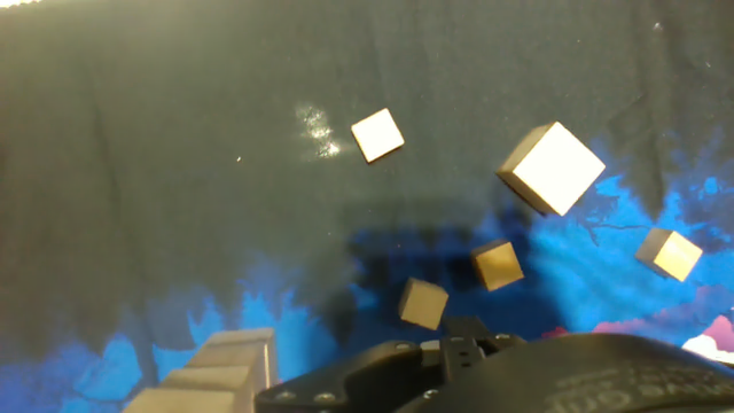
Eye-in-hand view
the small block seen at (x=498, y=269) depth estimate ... 0.406 meters
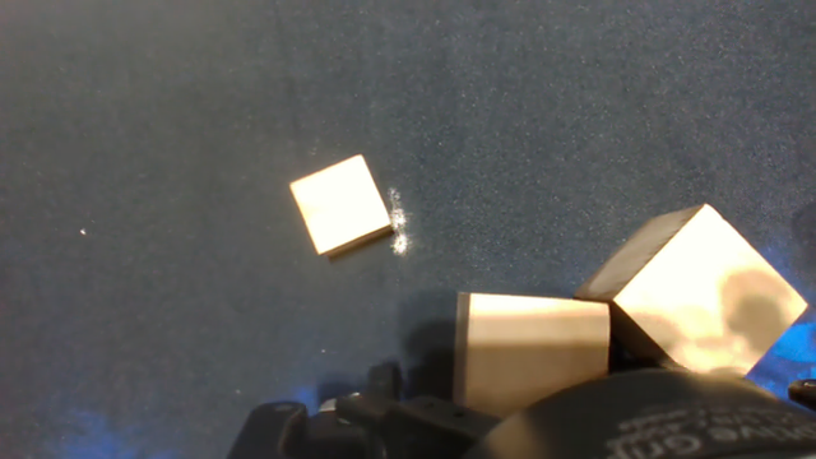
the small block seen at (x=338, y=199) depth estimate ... 0.220 meters
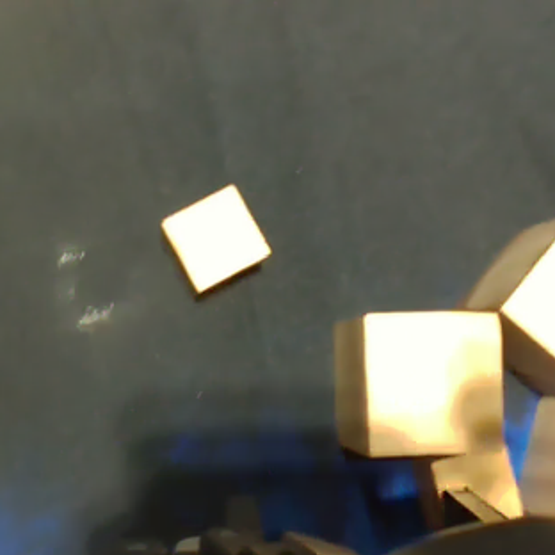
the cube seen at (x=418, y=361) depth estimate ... 0.283 meters
